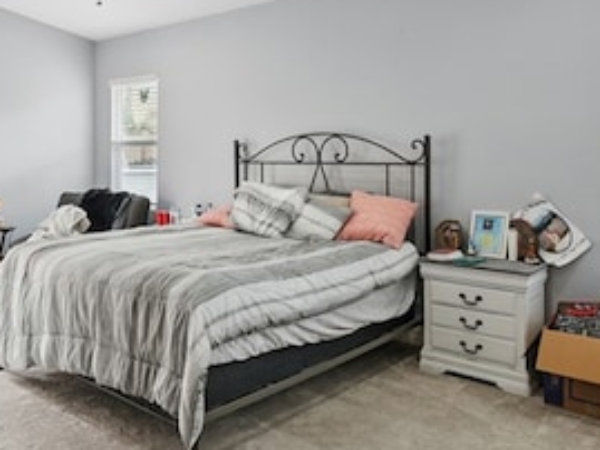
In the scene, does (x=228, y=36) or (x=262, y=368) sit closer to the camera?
(x=262, y=368)

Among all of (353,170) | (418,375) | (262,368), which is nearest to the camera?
(262,368)

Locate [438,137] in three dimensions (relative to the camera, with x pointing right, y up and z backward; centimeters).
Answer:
(99, 66, -421)

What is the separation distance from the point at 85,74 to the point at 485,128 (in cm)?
483

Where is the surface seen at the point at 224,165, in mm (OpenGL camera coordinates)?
(-747, 598, -5584)

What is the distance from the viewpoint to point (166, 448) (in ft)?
9.17

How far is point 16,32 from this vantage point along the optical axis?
5.94 meters

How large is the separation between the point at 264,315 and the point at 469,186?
78.9 inches

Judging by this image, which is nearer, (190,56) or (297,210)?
(297,210)

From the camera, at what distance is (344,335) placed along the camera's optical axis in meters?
3.39

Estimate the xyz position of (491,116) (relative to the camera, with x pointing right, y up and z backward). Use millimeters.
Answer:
(1289, 753, -3946)

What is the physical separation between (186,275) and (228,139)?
298cm

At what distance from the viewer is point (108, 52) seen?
661 cm

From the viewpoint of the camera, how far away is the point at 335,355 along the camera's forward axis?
11.1 ft

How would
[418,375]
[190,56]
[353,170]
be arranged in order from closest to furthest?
[418,375], [353,170], [190,56]

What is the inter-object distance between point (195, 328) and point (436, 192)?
2.38 meters

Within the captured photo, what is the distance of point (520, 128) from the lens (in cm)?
383

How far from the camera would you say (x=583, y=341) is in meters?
3.18

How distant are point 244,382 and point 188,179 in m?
3.48

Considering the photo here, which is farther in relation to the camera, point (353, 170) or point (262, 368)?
point (353, 170)

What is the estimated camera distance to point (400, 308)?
3.91 m

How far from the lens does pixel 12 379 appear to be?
3.62 m

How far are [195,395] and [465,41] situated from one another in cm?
296
